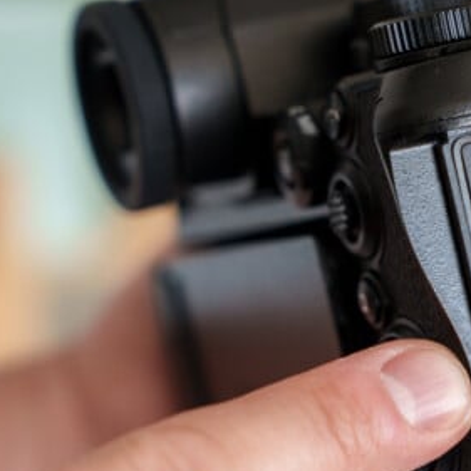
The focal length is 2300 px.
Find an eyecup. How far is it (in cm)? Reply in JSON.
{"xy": [126, 104], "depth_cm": 43.9}
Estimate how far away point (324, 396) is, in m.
0.366
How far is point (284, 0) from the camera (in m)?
0.439
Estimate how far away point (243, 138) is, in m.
0.436
